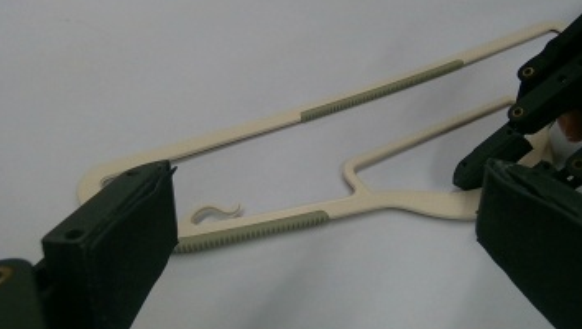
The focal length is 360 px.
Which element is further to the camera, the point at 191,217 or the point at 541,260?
the point at 191,217

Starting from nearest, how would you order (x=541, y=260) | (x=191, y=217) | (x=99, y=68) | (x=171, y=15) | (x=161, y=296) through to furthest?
(x=541, y=260)
(x=161, y=296)
(x=191, y=217)
(x=99, y=68)
(x=171, y=15)

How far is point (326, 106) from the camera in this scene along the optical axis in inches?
9.53

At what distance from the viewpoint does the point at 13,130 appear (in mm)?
218

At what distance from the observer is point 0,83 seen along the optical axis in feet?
0.812

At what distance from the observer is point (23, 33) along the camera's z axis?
289 millimetres

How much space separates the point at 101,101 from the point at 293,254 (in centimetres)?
16.9

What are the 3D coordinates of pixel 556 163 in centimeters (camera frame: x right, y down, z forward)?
(16.1, -0.1, 21.6)

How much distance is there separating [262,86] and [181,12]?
132mm

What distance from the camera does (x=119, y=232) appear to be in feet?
0.229

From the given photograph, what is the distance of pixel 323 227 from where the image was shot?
0.184 metres

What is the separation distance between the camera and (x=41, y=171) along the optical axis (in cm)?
19.9

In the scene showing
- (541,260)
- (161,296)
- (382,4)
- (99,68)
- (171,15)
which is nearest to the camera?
(541,260)

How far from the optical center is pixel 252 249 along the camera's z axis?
17.4cm

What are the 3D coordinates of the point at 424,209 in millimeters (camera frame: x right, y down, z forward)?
(70, 23, 186)

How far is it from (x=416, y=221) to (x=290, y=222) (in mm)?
67

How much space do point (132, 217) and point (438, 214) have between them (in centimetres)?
15.6

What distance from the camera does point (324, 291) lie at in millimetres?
162

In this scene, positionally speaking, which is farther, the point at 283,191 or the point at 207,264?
the point at 283,191

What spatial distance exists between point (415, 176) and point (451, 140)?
4.3 cm

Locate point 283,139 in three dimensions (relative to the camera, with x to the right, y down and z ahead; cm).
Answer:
(-0.5, -1.6, 22.3)

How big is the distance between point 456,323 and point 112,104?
235 millimetres
